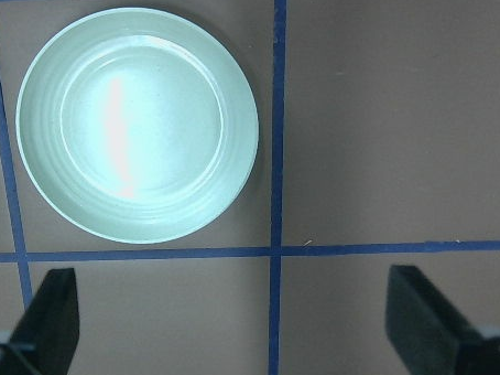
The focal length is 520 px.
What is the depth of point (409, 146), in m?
0.446
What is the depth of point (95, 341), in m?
0.514
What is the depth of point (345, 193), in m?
0.461
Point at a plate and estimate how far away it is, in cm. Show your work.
Position in the image: (136, 122)
Endpoints: (28, 71), (245, 180)
Size in pixels = √((245 - 28)² + (180 - 71)²) = 243 px
Actual size ≈ 19.7 cm
Distance = focal length · actual size / size in pixels = 520 · 19.7 / 243 = 42.2 cm
